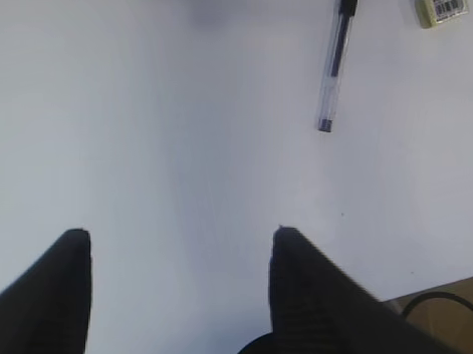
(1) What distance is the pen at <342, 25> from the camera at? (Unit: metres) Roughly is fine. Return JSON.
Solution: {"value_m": 0.35}
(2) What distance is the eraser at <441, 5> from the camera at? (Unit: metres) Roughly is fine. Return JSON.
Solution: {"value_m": 0.36}
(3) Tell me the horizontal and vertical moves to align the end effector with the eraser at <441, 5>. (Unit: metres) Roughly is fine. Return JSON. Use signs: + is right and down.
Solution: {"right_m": 0.19, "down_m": -0.03}
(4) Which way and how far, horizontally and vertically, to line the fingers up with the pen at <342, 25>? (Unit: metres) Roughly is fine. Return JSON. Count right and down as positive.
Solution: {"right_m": 0.12, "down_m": -0.02}
